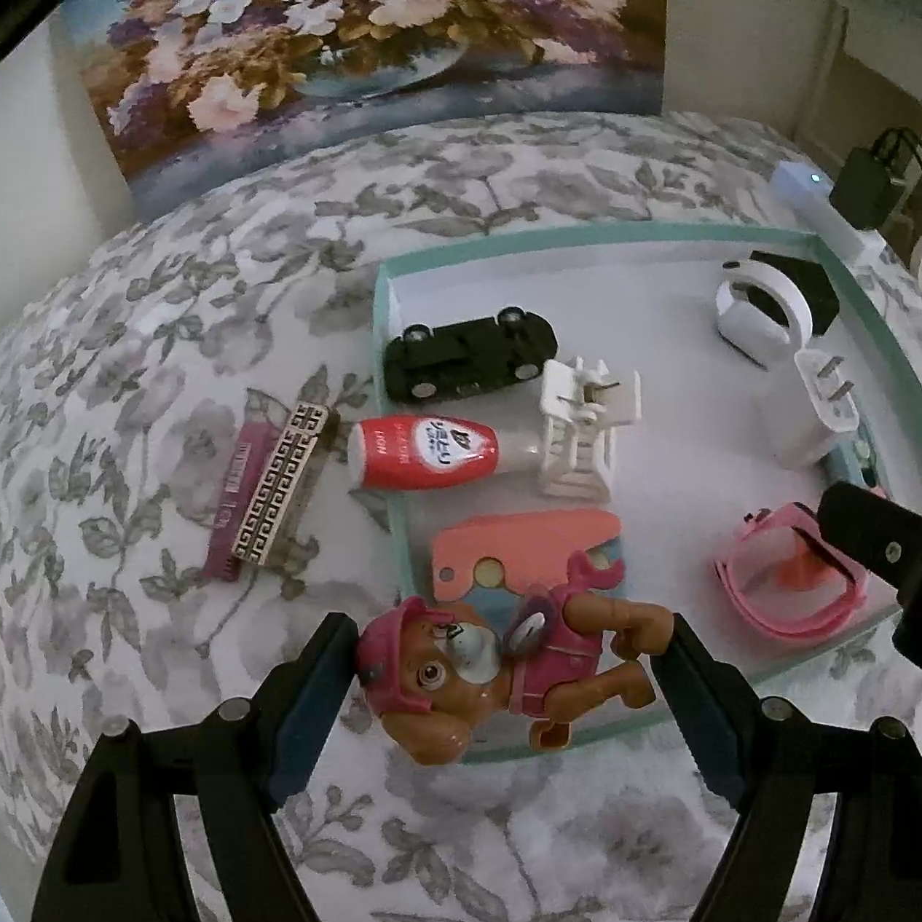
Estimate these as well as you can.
If a tape measure were stretched from the black toy car to the pink smartwatch, which way would it unroll in the image, right or left?
right

Reading this photo right to left, which comes first, the black toy car or the pink smartwatch?
the pink smartwatch

Reading the photo as a north-up map, which of the pink smartwatch or the black toy car would you reach first when walking in from its southern edge?
the pink smartwatch

If you cropped rows off the top of the photo one at a time, which of the black toy car or the pink smartwatch would disappear first?
the black toy car

